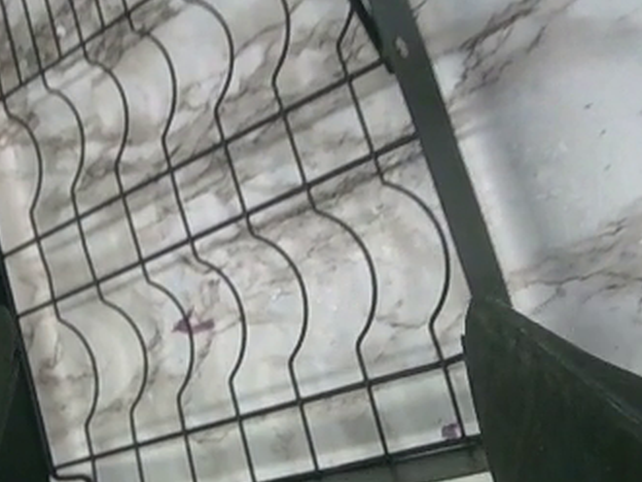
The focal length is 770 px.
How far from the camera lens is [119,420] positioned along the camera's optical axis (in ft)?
1.422

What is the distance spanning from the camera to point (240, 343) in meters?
0.393

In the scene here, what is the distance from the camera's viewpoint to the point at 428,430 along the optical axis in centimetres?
34.5

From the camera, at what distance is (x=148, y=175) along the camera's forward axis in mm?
419

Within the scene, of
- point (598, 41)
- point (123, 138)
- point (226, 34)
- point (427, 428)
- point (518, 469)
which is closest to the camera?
point (518, 469)

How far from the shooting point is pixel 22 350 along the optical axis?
0.466 meters

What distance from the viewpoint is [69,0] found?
1.457 feet

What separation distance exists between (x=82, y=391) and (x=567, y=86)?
0.314 metres

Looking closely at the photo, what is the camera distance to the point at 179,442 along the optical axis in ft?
1.353

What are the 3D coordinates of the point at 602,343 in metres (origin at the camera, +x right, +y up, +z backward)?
(0.110, -0.040, -0.310)

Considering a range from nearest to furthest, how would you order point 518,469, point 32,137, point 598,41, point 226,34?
1. point 518,469
2. point 598,41
3. point 226,34
4. point 32,137

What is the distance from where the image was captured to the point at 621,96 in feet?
0.997

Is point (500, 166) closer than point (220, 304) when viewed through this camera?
Yes

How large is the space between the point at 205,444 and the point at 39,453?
10.3cm

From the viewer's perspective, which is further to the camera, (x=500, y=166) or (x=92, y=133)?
(x=92, y=133)

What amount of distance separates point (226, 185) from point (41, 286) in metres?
0.151

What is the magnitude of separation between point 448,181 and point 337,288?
101 millimetres

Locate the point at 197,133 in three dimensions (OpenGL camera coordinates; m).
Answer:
(-0.066, 0.057, -0.402)

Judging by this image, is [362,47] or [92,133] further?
[92,133]

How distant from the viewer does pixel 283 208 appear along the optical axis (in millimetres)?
378

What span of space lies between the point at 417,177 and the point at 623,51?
0.319ft

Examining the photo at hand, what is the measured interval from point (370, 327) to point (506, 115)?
11.2 cm

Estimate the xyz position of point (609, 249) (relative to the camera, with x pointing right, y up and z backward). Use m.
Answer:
(0.113, -0.003, -0.308)
